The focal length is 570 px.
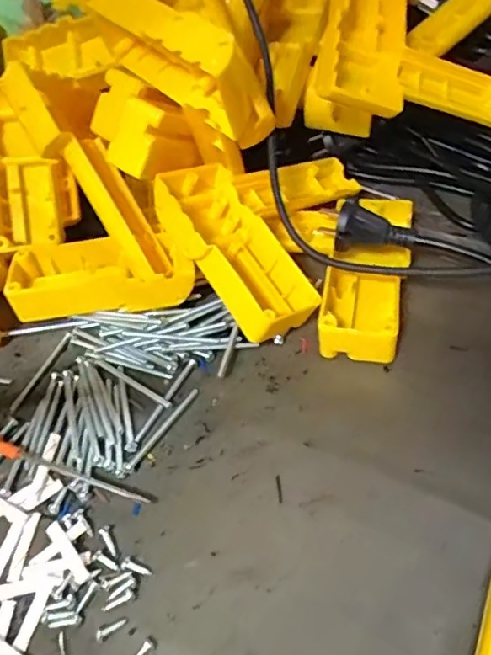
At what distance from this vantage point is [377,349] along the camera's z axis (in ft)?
1.022

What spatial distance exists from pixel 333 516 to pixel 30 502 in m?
0.148

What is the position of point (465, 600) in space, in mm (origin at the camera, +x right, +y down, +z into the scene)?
(92, 114, 242)

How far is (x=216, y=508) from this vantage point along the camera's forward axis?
0.905 ft

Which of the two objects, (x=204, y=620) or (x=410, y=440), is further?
(x=410, y=440)

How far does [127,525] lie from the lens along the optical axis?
0.274 m

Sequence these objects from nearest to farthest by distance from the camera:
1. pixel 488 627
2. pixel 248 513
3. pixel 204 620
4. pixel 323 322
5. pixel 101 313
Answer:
pixel 488 627 → pixel 204 620 → pixel 248 513 → pixel 323 322 → pixel 101 313

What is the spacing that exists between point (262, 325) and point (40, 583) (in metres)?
0.162

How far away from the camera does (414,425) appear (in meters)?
0.298

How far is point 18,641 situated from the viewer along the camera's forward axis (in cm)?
24.5

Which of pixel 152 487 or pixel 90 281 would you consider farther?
pixel 90 281

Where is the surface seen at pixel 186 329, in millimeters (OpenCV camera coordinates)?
(-35, 1, 337)

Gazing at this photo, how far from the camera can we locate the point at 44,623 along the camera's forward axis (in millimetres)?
248

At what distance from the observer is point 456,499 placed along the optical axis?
0.270 m

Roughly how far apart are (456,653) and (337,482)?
3.25 inches

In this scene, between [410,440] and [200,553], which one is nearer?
[200,553]

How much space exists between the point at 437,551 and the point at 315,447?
7.2 centimetres

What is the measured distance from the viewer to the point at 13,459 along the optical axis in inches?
11.54

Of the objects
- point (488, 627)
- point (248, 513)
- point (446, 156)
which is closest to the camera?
point (488, 627)

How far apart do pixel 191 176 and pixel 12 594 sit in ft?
0.787

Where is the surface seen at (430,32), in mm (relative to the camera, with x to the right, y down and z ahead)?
(128, -203, 387)

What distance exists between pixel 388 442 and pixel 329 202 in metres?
0.173

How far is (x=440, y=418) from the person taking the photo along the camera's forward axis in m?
0.300
